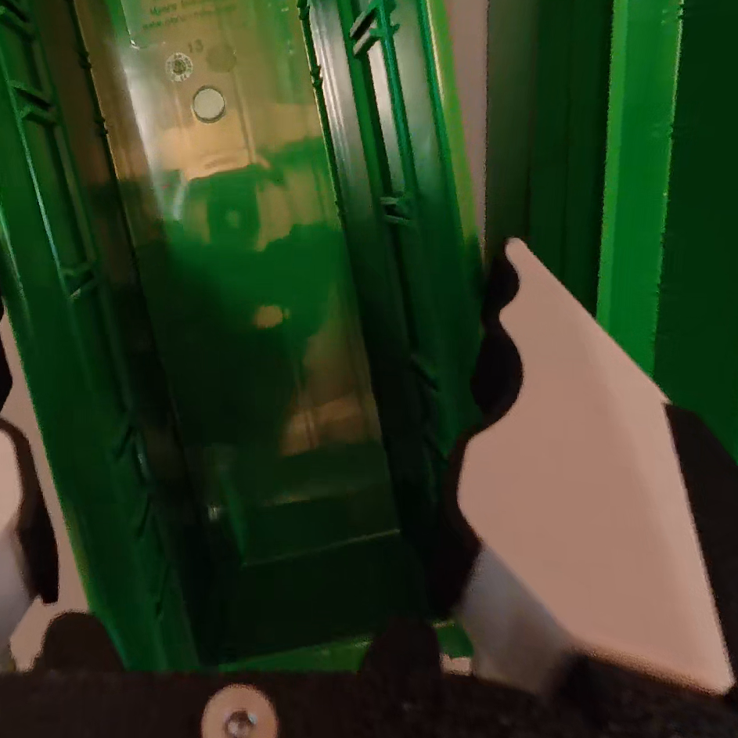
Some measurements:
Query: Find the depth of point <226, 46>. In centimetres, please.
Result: 18.7
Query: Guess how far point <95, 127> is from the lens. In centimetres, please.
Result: 17.7
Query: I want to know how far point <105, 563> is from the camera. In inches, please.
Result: 5.7
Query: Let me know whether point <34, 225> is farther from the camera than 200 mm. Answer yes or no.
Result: no
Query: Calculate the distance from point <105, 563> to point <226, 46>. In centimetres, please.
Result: 15.6
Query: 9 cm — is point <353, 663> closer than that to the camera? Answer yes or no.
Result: no
